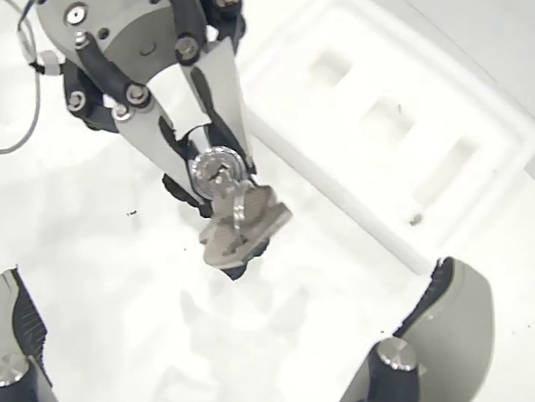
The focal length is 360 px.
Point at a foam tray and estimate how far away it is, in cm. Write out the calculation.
Position in the image: (422, 116)
Edge pixels: (275, 31), (490, 210)
Span in pixels = √((490 - 275)² + (210 - 31)²) = 280 px
Real span ≈ 31.5 cm
Depth = focal length · real span / span in pixels = 360 · 31.5 / 280 = 40.5 cm
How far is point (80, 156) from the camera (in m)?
0.447
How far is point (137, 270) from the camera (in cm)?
42.2
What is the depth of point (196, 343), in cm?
40.5
